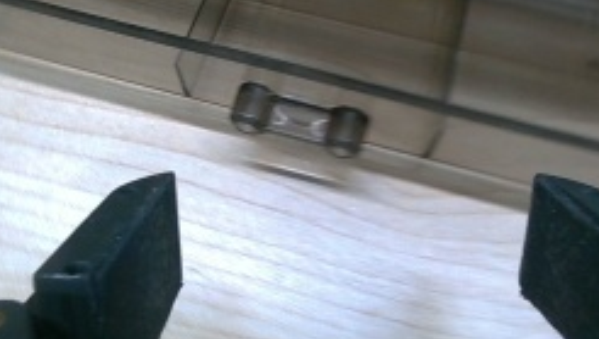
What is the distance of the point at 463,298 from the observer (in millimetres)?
139

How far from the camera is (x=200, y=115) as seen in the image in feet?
0.523

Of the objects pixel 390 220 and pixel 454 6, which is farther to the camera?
pixel 454 6

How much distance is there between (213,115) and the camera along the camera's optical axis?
0.159 m

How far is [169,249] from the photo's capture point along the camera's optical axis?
92 millimetres

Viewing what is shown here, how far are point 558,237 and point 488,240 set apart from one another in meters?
0.062

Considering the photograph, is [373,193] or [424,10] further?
[424,10]

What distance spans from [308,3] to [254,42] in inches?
0.88

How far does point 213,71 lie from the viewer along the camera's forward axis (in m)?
0.165

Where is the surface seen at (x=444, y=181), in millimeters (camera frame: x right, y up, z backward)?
(42, -3, -151)

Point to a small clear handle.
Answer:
(300, 120)

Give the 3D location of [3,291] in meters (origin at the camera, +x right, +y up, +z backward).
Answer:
(-0.078, -0.032, -0.140)

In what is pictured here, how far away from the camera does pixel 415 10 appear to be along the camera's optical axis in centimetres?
17.1

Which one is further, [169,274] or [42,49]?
[42,49]

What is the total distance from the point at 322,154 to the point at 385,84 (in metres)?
0.031

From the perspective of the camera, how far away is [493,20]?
17.0 centimetres

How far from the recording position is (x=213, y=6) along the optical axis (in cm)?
17.2

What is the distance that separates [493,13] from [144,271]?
5.58 inches
